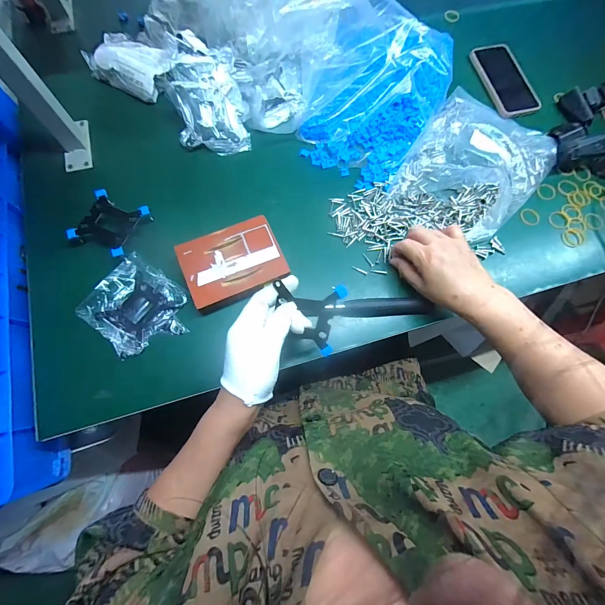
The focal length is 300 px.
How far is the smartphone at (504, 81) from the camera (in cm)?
56.4
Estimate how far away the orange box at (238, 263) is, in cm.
43.3
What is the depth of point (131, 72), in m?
0.51
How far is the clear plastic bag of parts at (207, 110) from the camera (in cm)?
49.7
